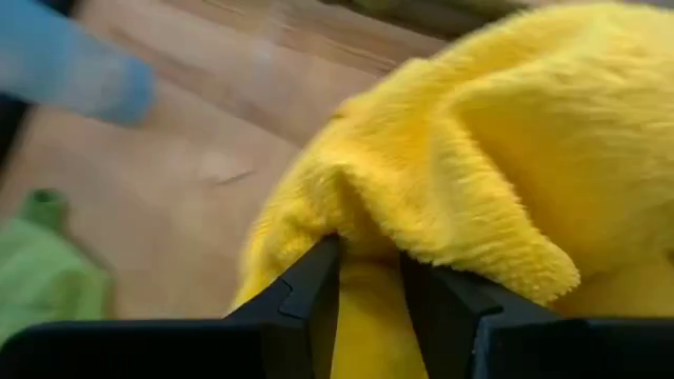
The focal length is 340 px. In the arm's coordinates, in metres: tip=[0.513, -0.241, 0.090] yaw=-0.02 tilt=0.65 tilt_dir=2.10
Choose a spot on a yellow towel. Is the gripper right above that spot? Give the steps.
Yellow towel: at (368, 247)
Going straight down, the gripper lands at: (375, 249)
Gap right in the image ≈ 0.001 m
Gap up in the image ≈ 0.000 m
Image right, in the arm's axes = (cos(yaw), sin(yaw)) = (cos(-0.02), sin(-0.02)) = (1.000, -0.020)
Image up, in the arm's axes = (-sin(yaw), cos(yaw)) = (0.020, 1.000)
Move = gap right × image right + gap up × image up = 0.001 × (1.000, -0.020) + 0.000 × (0.020, 1.000) = (0.001, 0.000) m
Goal = tip + move = (0.513, -0.241) + (0.001, 0.000) = (0.514, -0.241) m
Length of the move = √(0.001² + 0.000²) = 0.001 m
Lined up (within 0.02 m)? 0.001 < 0.02, so yes
